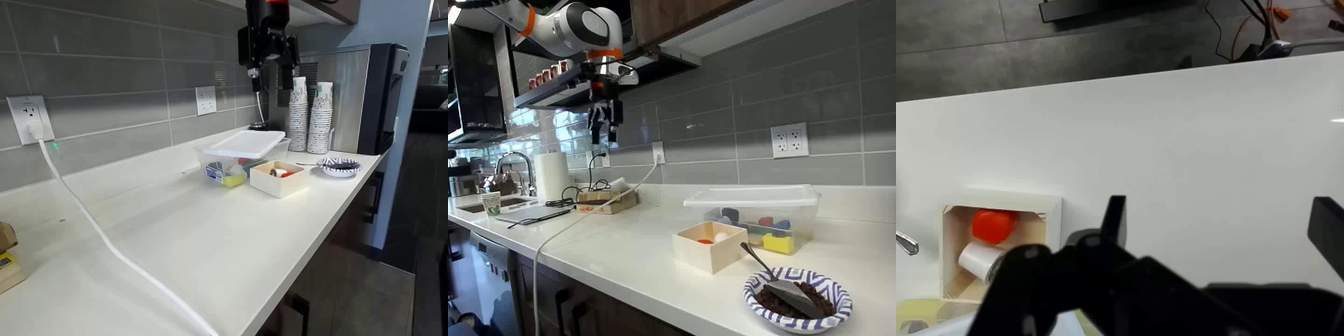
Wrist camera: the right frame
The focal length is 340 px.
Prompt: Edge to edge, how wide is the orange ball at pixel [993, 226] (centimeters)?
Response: 5.1cm

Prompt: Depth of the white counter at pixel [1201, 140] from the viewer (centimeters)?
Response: 46.1cm

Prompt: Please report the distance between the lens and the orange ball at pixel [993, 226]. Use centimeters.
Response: 43.0cm

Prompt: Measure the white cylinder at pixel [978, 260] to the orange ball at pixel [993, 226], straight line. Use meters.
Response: 0.054m

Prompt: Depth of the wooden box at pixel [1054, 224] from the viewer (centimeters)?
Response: 43.6cm

